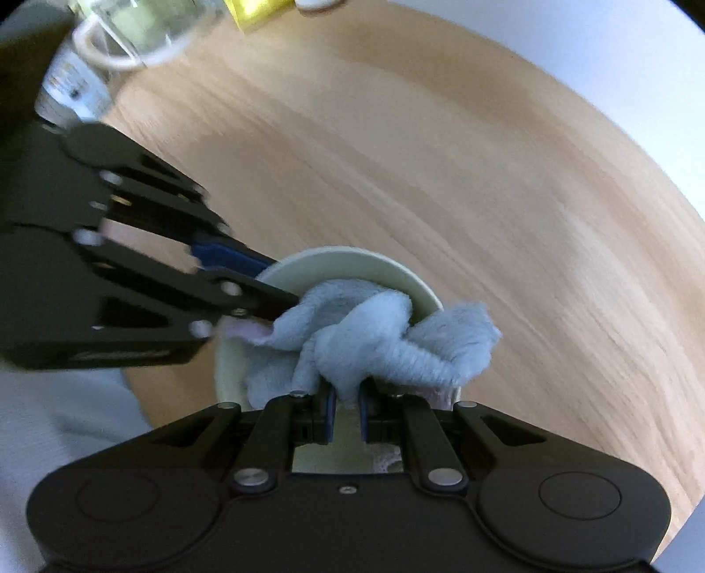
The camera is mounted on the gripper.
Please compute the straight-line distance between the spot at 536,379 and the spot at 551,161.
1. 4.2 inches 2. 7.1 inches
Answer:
2.
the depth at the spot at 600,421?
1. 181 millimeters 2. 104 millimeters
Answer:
1.
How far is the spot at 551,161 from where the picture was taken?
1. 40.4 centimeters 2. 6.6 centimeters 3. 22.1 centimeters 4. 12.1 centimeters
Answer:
3.
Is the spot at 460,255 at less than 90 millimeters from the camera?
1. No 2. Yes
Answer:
1.
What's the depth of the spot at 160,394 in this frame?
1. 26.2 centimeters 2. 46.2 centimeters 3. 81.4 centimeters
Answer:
1.
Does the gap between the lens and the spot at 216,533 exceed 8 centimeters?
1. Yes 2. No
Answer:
2.
